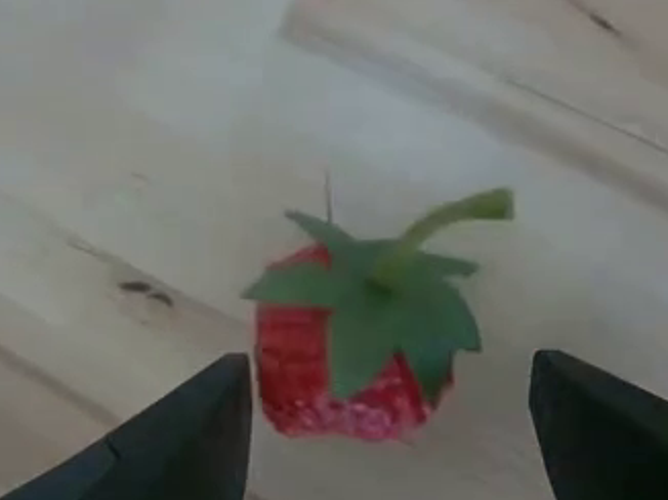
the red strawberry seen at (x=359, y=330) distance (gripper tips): 22 mm.
